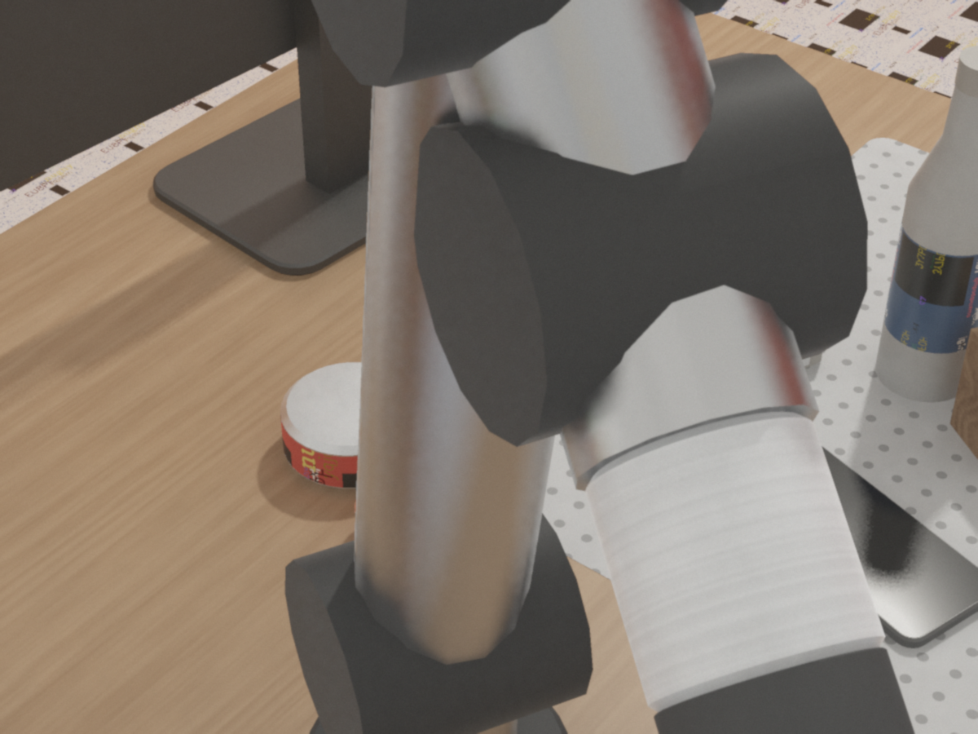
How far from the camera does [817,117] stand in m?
0.555

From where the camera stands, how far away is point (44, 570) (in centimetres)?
104.1

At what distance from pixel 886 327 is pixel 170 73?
487mm

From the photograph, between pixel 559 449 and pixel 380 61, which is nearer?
pixel 380 61

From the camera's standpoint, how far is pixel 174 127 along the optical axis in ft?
9.993

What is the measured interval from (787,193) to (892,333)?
0.624 metres

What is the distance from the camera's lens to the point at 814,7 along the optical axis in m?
3.376

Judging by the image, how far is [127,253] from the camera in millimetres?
1276

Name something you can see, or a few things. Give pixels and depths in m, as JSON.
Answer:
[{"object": "monitor", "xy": [170, 60], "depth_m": 1.180}]

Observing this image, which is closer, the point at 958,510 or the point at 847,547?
the point at 847,547

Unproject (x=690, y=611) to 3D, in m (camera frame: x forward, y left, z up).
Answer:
(0.519, -0.057, -0.069)

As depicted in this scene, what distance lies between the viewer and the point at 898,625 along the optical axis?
39.41 inches

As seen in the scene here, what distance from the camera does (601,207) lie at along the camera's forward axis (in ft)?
1.725

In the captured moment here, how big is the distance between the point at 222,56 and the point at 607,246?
739mm

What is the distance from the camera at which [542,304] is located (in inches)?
20.39

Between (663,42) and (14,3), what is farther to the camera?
(14,3)

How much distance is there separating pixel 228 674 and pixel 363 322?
0.361 m

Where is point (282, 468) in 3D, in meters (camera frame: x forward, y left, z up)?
(1.108, 0.125, -0.062)
